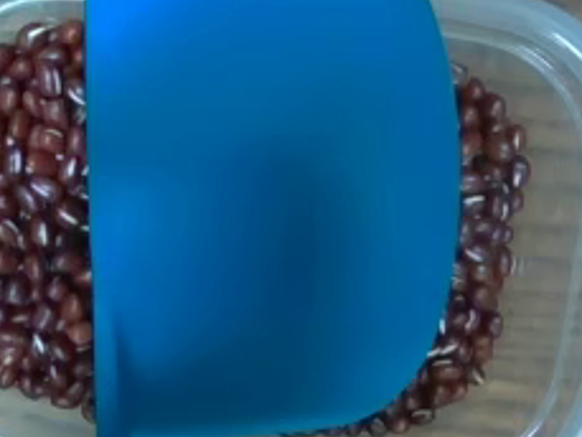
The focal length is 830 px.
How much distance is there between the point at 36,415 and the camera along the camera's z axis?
19.4 cm

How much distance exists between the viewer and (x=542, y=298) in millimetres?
235

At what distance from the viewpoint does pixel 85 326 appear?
186mm

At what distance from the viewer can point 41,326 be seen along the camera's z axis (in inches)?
7.26

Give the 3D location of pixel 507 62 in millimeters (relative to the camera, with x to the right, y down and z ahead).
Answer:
(46, -34, 192)

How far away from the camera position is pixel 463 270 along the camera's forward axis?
8.03 inches

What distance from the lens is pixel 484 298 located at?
0.207m

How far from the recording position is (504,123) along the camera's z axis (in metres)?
0.200

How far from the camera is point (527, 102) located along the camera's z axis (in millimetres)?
199

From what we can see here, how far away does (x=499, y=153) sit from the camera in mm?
200
